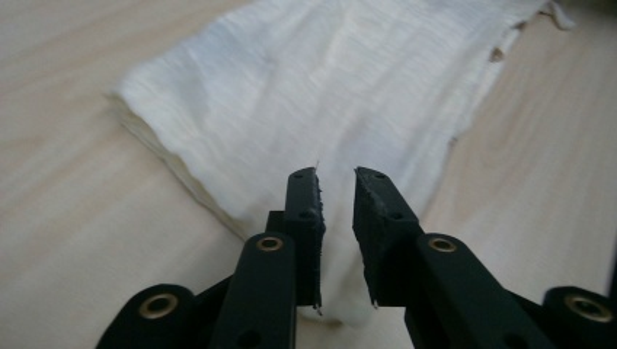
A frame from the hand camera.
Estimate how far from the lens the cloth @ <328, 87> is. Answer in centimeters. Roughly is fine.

18 cm.

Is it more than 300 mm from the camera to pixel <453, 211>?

No.

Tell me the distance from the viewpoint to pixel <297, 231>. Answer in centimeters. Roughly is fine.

8 cm.

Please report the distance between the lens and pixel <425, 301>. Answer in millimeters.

66 mm.

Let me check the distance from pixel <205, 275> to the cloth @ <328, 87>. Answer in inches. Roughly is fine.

5 in.

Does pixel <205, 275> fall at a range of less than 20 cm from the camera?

Yes.

